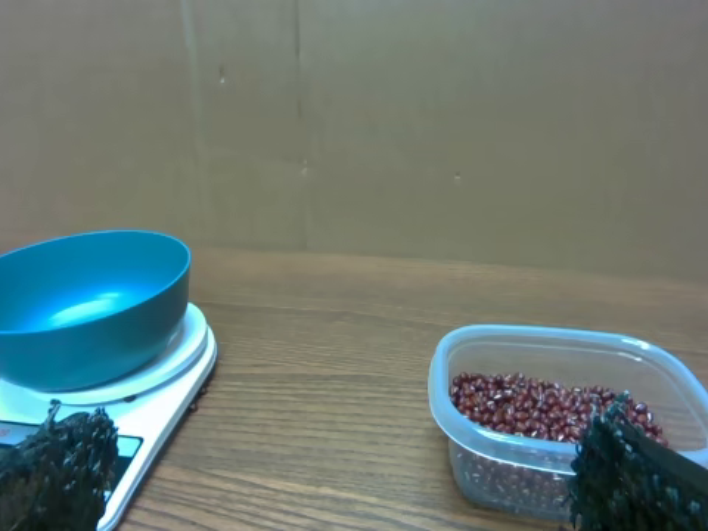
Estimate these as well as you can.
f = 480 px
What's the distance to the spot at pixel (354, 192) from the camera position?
60.8cm
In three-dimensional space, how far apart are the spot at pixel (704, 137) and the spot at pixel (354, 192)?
38.9cm
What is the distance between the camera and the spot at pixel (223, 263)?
61.7cm
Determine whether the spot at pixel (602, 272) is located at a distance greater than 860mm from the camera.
no
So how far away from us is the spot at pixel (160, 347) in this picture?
35.7cm
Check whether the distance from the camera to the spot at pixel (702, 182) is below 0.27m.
no
